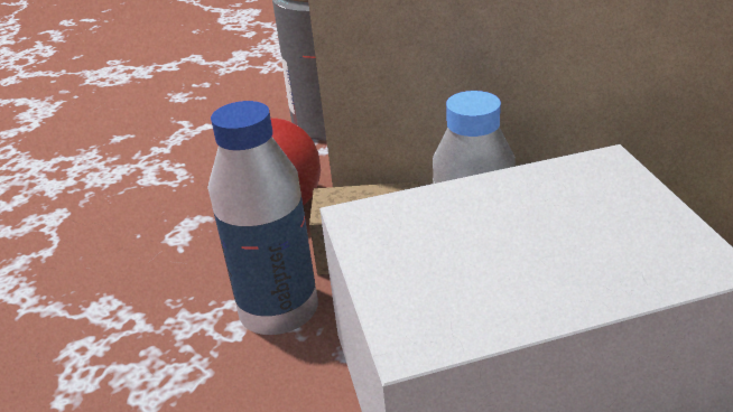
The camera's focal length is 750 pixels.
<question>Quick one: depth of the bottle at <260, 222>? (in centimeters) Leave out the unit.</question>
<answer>40.2</answer>
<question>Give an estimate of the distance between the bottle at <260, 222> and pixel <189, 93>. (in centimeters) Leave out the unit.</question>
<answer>36.5</answer>
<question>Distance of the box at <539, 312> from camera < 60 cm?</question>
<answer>yep</answer>
